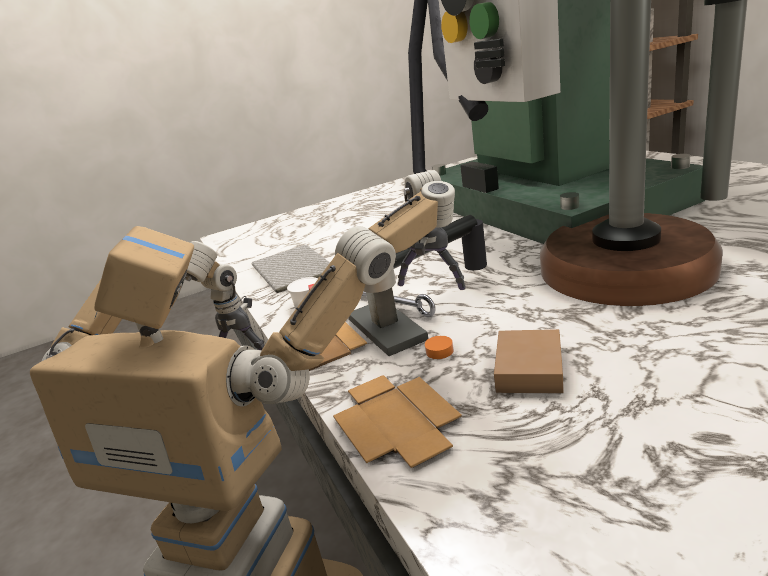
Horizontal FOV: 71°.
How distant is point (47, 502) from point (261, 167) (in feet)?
8.88

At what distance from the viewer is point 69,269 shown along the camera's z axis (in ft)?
12.69

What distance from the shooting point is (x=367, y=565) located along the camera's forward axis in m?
1.11

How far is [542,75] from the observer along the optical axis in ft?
4.90

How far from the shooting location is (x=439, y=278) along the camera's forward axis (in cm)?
174.4

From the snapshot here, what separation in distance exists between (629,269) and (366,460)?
2.753 ft

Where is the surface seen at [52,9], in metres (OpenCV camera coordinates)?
(-2.070, -1.739, 3.373)

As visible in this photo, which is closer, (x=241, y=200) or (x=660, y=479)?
(x=660, y=479)

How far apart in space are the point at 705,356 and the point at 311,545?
1.05 meters

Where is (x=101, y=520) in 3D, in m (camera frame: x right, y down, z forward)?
(-1.166, 0.960, 2.230)

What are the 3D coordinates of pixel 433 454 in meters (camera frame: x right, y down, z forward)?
(0.093, 0.312, 1.013)

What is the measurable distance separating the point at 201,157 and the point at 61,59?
103.0 centimetres

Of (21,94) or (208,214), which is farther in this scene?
(208,214)

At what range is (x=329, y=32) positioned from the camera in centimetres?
416.0

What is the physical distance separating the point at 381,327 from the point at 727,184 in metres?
1.08

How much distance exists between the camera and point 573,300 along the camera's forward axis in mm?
1470

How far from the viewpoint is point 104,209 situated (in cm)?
384.9

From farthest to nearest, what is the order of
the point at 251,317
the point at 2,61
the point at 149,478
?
the point at 2,61 → the point at 251,317 → the point at 149,478

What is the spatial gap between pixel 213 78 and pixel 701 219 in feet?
11.02

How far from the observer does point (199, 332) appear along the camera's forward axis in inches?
144.50

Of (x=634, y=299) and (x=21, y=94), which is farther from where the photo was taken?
(x=21, y=94)

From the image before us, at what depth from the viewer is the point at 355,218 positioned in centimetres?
248.8

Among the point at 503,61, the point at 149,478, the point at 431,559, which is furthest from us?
the point at 503,61
